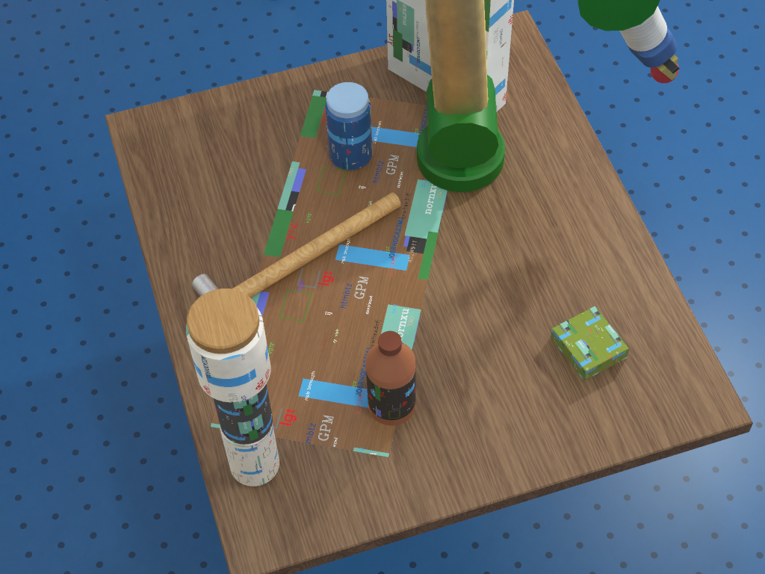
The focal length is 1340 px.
What's the depth to the hammer at column 308, row 250 in feet? Reply in plain English. I'd say 6.4 ft.
Give me the depth of the jar at column 349, row 125. (Unit: feet) Reply in plain English. Maybe 6.5 ft.
Depth-wise, which is further back, the spot at pixel column 745, row 447 or the bottle at column 391, row 380? Reply in plain English. The spot at pixel column 745, row 447 sits farther back.
Is the distance from the camera to the box at column 589, row 343 greater than the distance to the spot at pixel column 33, row 272? No.
Find the distance between the spot at pixel column 582, row 239 and the camera. (Unit: feet) Reply in plain English. 6.5 ft or so.
Can you tell if the spot at pixel column 620, row 376 is more than 3 ft away from the camera? Yes.
Find the distance between the spot at pixel column 196, row 279 and the camera. (Unit: feet) Reply in plain English. About 6.3 ft.
